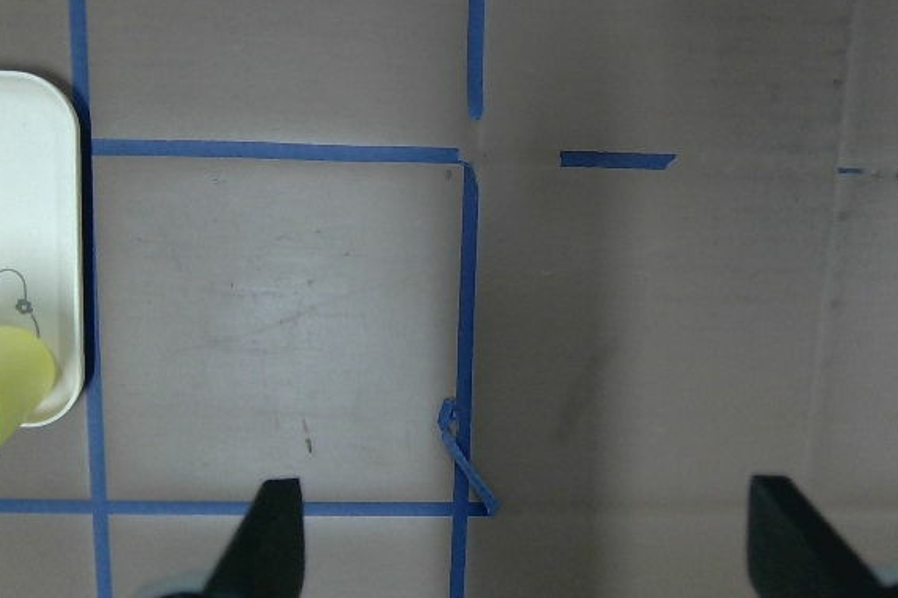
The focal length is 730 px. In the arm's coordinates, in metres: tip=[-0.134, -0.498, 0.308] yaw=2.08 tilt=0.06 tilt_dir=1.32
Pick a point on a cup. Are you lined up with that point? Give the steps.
Cup: pixel (8, 365)
Spot straight below the gripper: (472, 243)
Gap right in the image ≈ -0.267 m
Gap up in the image ≈ -0.057 m
Image right, in the arm's axes = (cos(yaw), sin(yaw)) = (cos(2.08), sin(2.08)) = (-0.487, 0.873)
Image up, in the arm's axes = (-sin(yaw), cos(yaw)) = (-0.873, -0.487)
Move = gap right × image right + gap up × image up = -0.267 × (-0.487, 0.873) + (-0.057) × (-0.873, -0.487) = (0.180, -0.205) m
Goal = tip + move = (-0.134, -0.498) + (0.180, -0.205) = (0.046, -0.703) m
Distance to move = √(0.180² + (-0.205)²) = 0.273 m
Lined up (within 0.02 m)? 0.273 ≥ 0.02, so no
